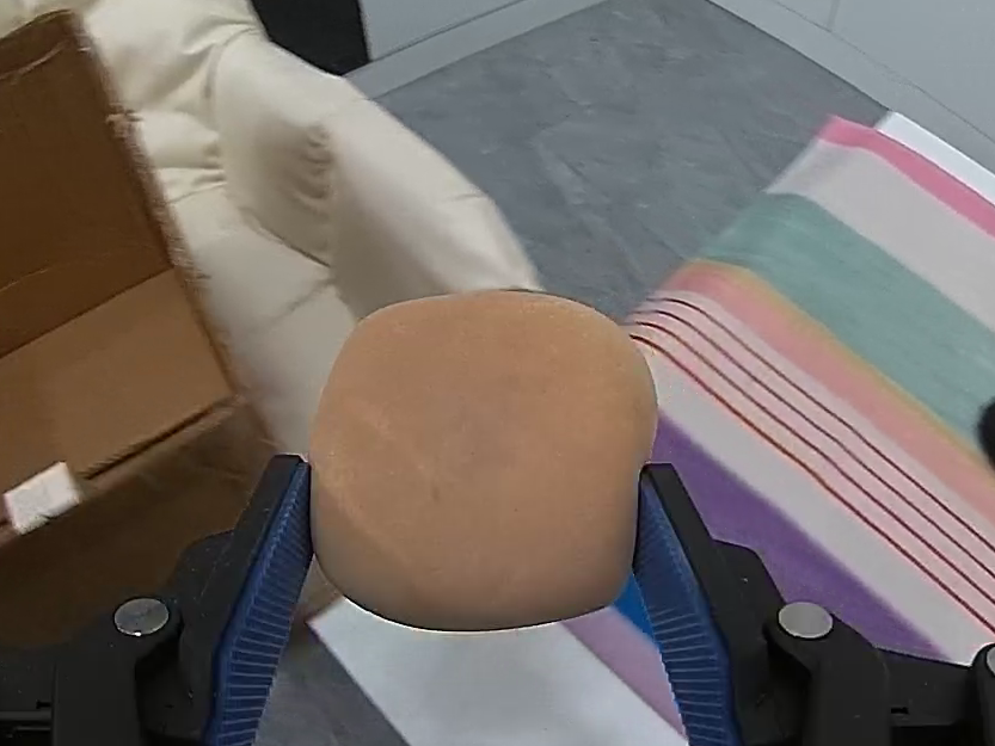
Does the tan sponge located at x=484, y=431 miss out on being the more distant of it and the cream padded armchair located at x=318, y=216 from the lens? -> yes
Is it correct to say that the tan sponge located at x=484, y=431 sits nearer to the camera than the cream padded armchair located at x=318, y=216? -> yes
If this photo were rotated 90 degrees counterclockwise, would the tan sponge located at x=484, y=431 be below or above the cream padded armchair located at x=318, y=216? -> above
